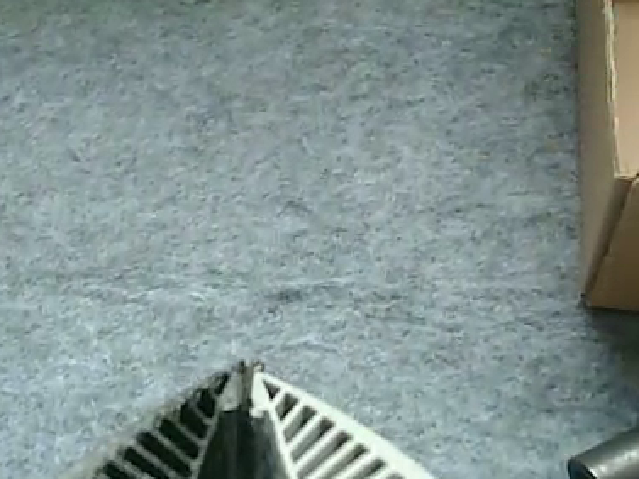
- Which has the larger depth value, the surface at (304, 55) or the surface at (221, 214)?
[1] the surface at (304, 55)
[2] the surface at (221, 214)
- [1] the surface at (304, 55)
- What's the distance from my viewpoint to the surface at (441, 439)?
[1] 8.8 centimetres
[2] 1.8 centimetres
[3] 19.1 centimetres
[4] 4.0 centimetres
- [3] 19.1 centimetres
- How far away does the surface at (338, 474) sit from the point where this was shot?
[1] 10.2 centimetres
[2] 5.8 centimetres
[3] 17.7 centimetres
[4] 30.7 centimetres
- [1] 10.2 centimetres
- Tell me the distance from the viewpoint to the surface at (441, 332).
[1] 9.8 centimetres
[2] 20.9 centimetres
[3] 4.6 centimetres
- [2] 20.9 centimetres
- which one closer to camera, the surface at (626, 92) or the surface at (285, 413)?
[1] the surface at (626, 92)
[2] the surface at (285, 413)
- [2] the surface at (285, 413)
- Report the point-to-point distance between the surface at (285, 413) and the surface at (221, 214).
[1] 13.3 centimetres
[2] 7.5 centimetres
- [1] 13.3 centimetres
